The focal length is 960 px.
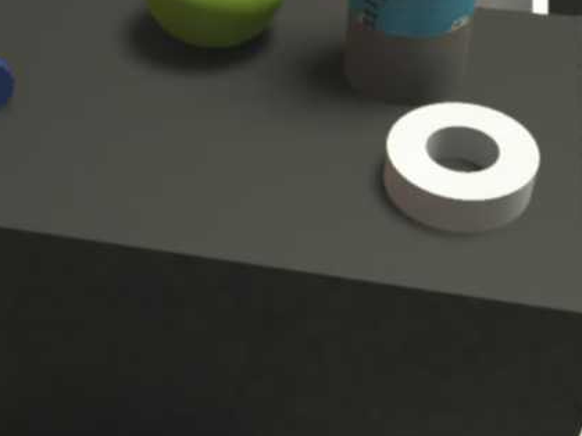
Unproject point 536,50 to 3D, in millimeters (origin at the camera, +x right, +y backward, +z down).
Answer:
(127, -503, -87)

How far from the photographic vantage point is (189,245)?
39.9 cm

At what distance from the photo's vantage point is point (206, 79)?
0.483m

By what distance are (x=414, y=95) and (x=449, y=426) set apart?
6.16 inches

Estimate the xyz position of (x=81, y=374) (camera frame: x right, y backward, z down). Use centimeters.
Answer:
(-10.4, -47.2, 7.7)

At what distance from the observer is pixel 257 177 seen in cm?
43.1

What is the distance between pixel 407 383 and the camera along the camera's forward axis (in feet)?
1.402

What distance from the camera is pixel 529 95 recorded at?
47.6 cm

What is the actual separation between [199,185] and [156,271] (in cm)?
4.5

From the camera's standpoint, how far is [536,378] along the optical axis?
40.8 cm

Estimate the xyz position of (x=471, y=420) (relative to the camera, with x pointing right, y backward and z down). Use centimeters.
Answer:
(8.1, -43.7, 9.1)

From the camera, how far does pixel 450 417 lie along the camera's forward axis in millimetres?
438

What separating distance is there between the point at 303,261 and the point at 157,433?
0.517 ft

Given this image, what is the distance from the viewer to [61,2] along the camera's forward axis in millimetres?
535

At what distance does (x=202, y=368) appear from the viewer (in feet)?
1.473
